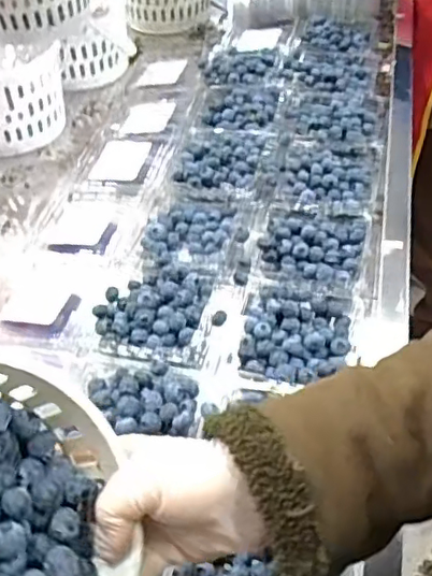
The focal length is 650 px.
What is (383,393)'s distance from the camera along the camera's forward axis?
330mm

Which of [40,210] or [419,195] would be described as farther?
[419,195]

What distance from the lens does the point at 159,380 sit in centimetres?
52.8

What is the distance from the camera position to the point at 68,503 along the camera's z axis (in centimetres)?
32.9

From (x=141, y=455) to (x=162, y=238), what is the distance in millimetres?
375

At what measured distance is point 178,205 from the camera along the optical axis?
704 mm

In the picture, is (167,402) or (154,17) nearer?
(167,402)

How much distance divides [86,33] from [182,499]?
0.759 m

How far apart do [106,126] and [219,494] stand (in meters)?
0.654

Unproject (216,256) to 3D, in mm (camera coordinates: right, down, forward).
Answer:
(0, -32, 643)

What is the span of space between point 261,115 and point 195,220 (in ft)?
0.664

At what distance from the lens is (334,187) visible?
2.348 ft

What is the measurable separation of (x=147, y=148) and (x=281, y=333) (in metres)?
0.340

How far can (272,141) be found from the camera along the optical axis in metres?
0.770

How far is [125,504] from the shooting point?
30.0 cm

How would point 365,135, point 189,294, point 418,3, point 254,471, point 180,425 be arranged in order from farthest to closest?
point 418,3 → point 365,135 → point 189,294 → point 180,425 → point 254,471

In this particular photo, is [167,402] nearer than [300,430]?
No

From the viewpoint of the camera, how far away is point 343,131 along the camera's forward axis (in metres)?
0.780

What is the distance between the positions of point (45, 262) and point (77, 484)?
1.343 feet

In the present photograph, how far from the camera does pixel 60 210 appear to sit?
2.430 ft

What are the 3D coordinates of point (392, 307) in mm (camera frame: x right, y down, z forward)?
(171, 19, 634)

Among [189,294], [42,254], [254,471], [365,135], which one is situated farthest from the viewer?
[365,135]

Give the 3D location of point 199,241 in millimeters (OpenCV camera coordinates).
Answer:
(-17, -48, 667)
